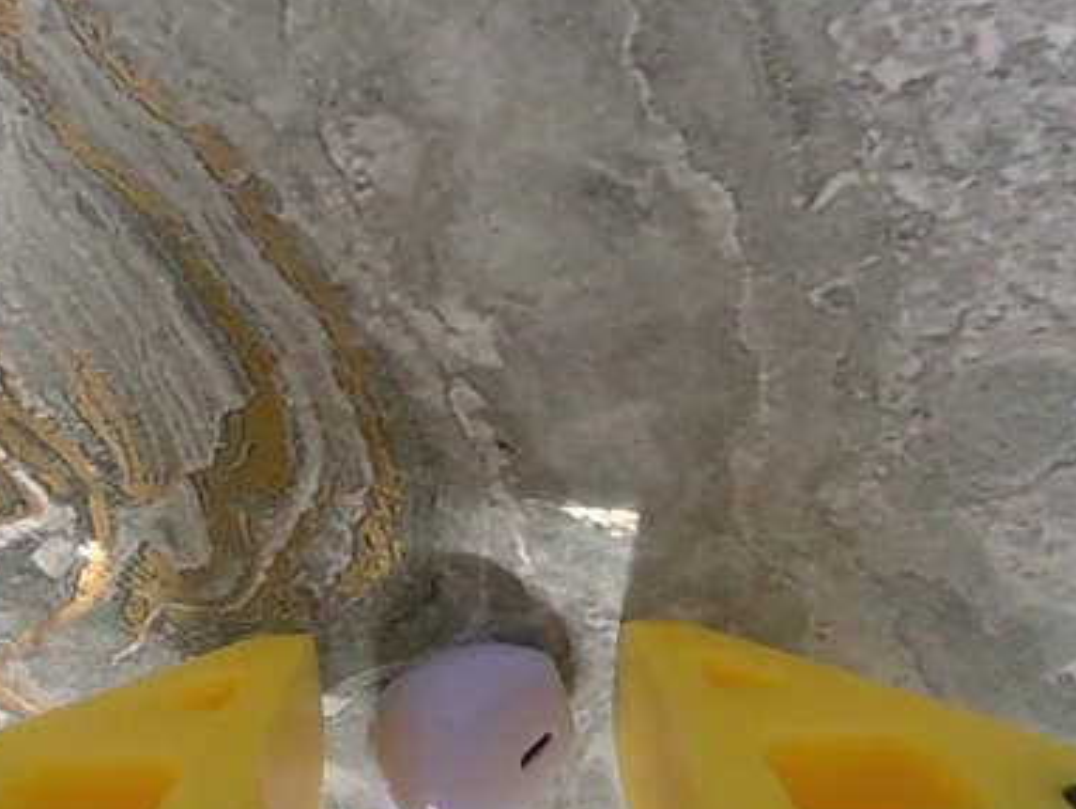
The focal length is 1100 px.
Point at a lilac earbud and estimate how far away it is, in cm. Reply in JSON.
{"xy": [474, 731], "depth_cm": 8.8}
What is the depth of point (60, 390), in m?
0.089
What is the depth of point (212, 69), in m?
0.077
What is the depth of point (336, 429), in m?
0.087
